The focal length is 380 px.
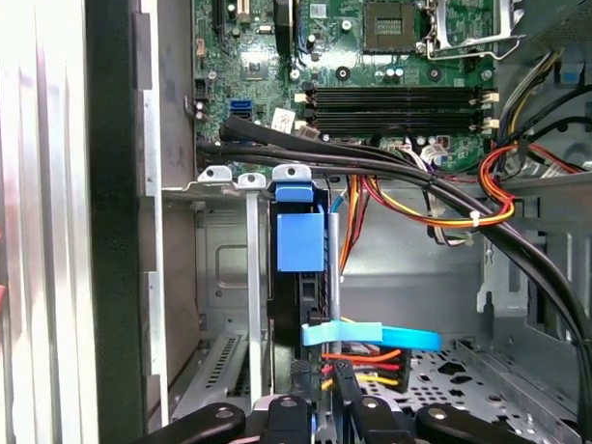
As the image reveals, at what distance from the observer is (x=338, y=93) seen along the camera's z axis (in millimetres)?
302

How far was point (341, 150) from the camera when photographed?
0.792 feet

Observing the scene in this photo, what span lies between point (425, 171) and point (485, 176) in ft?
0.189

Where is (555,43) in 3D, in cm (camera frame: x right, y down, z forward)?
(19.6, -13.4, 28.4)

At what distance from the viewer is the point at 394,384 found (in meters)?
0.183

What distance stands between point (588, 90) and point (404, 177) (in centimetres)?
18.4

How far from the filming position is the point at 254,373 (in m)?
0.176

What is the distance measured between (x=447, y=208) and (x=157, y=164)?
0.193 m

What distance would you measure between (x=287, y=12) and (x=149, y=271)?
18.4 centimetres

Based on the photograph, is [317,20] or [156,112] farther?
[317,20]

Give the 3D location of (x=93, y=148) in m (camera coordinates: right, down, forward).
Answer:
(-0.081, -0.029, 0.152)

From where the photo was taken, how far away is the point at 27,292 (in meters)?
0.328

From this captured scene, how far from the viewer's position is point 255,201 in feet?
0.572

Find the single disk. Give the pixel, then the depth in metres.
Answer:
[300, 242], 0.171 metres

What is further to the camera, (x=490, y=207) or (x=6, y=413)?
(x=6, y=413)

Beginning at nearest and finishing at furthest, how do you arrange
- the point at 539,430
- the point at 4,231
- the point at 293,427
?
the point at 293,427 < the point at 539,430 < the point at 4,231

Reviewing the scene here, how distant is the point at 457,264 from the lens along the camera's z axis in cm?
33.1

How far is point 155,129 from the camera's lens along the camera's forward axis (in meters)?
0.159
